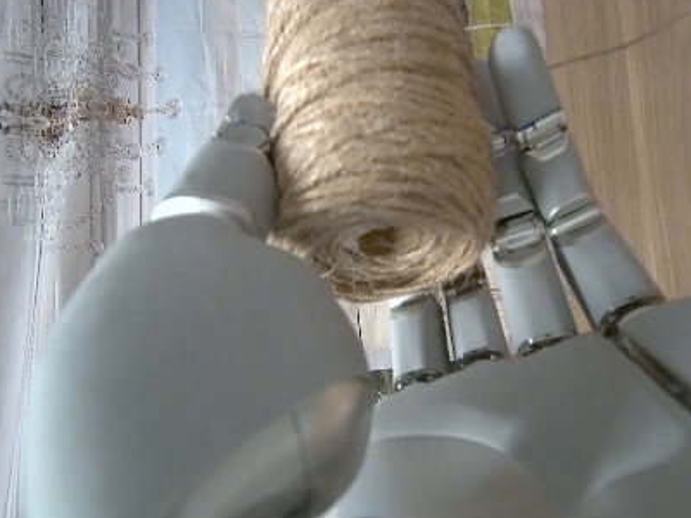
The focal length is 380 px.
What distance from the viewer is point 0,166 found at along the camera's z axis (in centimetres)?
59.1

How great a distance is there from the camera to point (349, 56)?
9.1 cm

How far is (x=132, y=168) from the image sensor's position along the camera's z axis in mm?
584

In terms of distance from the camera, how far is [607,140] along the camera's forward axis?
0.420 meters

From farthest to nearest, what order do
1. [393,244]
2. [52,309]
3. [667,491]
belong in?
[52,309], [393,244], [667,491]

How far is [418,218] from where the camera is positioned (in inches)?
3.34

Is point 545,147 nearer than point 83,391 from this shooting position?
No

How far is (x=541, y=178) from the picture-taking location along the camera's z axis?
101 millimetres

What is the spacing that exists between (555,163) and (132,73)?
0.653 metres

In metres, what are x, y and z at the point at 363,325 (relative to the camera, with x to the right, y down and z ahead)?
(0.028, 0.083, 0.518)

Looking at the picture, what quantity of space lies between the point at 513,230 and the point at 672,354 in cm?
5.2

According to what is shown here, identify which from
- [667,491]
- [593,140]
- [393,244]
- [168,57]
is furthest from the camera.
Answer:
[168,57]

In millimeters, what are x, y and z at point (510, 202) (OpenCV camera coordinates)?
(48, -15, 105)

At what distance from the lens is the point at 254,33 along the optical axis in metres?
0.598

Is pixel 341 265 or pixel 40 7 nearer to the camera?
pixel 341 265

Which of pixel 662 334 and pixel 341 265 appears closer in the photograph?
pixel 662 334

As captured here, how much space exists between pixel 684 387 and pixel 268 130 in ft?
0.322

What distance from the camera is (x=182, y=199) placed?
77 millimetres

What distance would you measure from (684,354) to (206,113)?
61.8 centimetres

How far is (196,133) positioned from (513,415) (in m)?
0.599

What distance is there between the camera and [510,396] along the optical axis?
66 millimetres

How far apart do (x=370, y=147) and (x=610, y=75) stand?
1.549 ft

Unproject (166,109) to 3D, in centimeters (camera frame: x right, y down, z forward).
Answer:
(-24.6, -19.3, 59.2)
